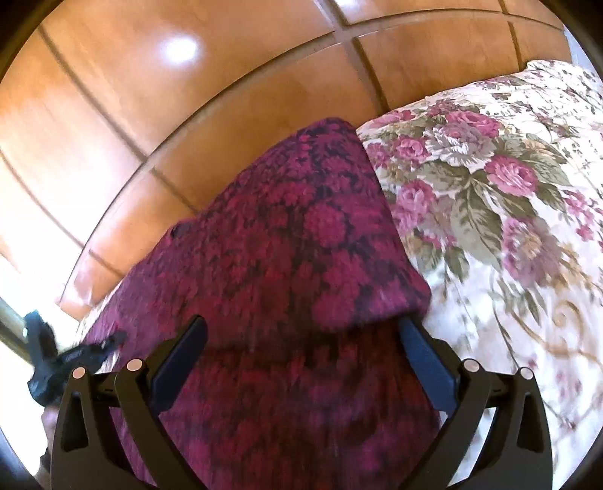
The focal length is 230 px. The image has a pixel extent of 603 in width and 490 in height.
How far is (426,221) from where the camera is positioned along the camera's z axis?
0.147 metres

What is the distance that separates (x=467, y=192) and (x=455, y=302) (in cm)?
9.3

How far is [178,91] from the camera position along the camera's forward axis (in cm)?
26.0

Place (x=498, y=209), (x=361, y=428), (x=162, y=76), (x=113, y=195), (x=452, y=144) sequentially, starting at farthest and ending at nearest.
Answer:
(x=113, y=195) > (x=162, y=76) > (x=452, y=144) > (x=498, y=209) > (x=361, y=428)

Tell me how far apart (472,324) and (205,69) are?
409mm

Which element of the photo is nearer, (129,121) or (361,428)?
(361,428)

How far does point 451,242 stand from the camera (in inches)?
5.05

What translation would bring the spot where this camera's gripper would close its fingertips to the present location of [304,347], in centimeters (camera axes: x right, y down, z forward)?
(0.1, 1.3, -1.6)

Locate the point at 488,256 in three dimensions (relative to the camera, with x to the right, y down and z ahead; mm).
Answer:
(115, 3, 109)

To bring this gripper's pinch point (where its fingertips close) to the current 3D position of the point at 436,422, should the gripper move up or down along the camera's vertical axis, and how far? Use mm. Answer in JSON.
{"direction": "down", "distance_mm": 38}

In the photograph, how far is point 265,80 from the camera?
27.0 cm

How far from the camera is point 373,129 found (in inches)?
9.83

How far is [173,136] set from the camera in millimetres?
311

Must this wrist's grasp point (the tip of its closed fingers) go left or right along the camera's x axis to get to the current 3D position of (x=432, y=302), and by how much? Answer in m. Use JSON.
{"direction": "right", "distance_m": 0.072}

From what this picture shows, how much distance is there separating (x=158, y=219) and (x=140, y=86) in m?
0.279

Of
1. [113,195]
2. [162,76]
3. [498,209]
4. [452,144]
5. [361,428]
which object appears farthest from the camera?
[113,195]

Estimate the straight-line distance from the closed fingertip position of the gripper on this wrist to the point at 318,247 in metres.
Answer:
0.040

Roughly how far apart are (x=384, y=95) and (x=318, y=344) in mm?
366

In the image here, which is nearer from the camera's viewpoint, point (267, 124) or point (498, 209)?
point (498, 209)

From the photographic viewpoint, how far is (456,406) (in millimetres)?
47

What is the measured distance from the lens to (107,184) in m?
0.349

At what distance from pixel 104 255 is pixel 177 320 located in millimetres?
543

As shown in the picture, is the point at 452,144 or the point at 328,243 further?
the point at 452,144

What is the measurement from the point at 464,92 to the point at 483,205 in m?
0.224

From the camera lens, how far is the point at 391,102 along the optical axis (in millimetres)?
300

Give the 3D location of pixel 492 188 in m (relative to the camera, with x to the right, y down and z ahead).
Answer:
(0.149, -0.049, 0.130)

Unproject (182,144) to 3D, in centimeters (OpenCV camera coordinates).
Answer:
(-19.7, -17.8, 32.4)
